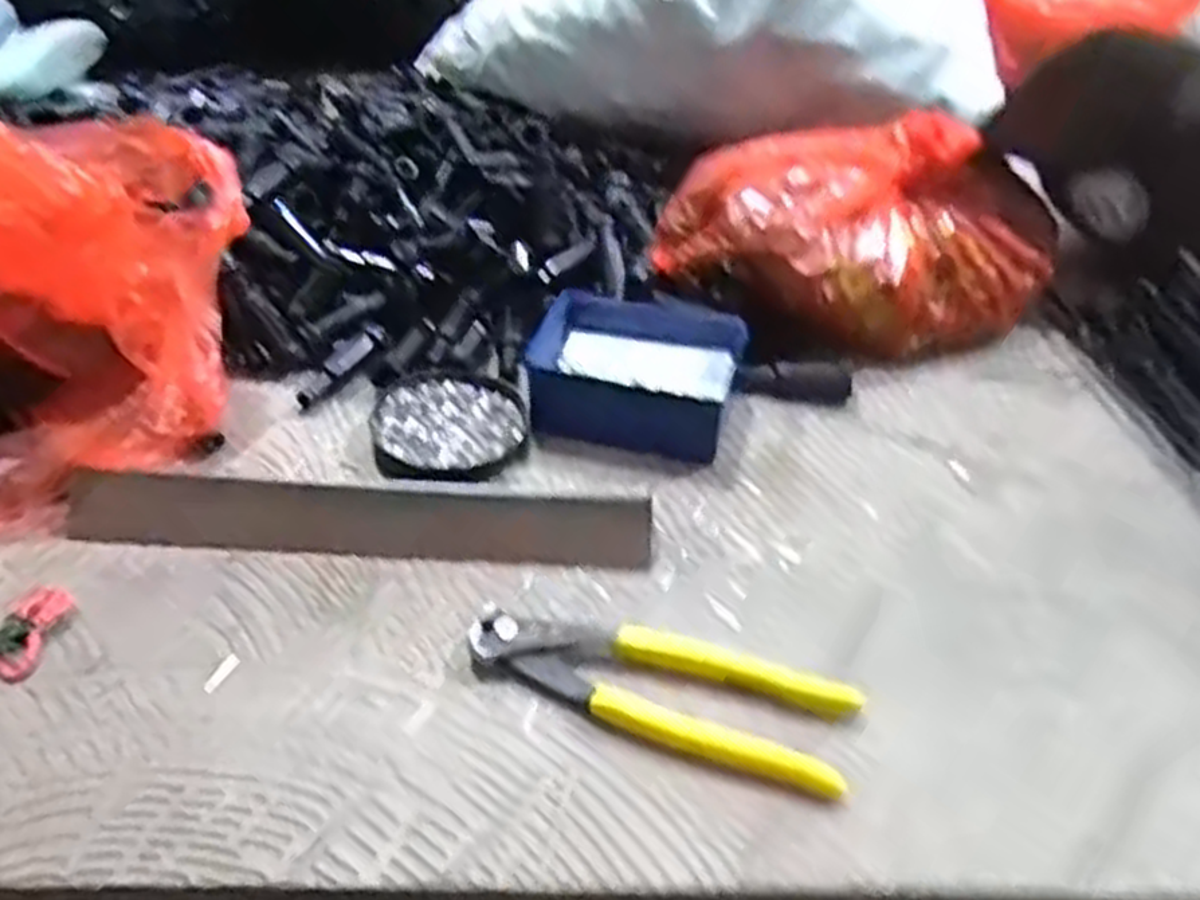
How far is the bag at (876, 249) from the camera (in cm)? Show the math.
Edges: (653, 234), (1057, 234)
True span across the line of sight ~ 25.6 cm
Span in pixels = 1057 - 653 = 404 px
Focal length ~ 1050 px
Distance = focal length * true span / span in pixels = 1050 * 25.6 / 404 = 66.5 cm
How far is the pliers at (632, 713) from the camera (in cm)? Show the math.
Edges: (473, 663), (840, 774)
True span across the line of sight ~ 16.1 cm
Span in pixels = sqrt((840 - 473)**2 + (774 - 663)**2) = 383 px
Distance = focal length * true span / span in pixels = 1050 * 16.1 / 383 = 44.1 cm
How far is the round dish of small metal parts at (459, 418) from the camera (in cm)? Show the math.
Edges: (370, 425), (529, 425)
True span across the line of sight ~ 8.7 cm
Span in pixels = 529 - 370 = 159 px
Distance = focal length * true span / span in pixels = 1050 * 8.7 / 159 = 57.5 cm
